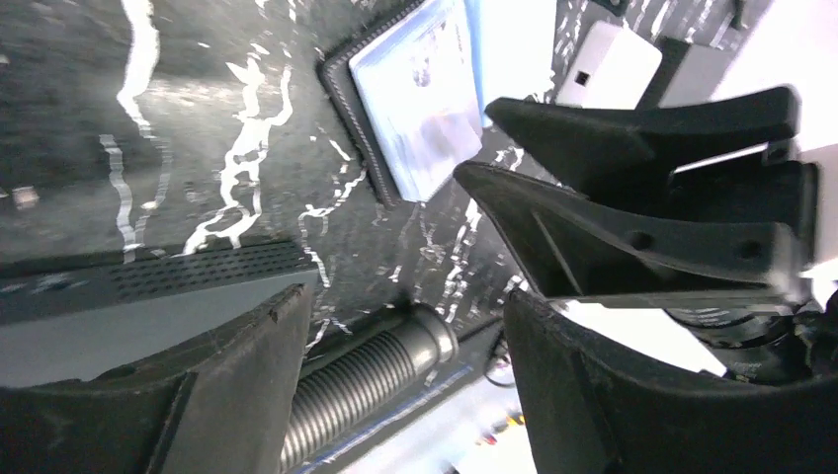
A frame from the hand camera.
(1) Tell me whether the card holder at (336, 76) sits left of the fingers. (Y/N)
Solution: Y
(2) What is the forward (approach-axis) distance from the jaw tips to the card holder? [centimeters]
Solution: roughly 9.2 centimeters
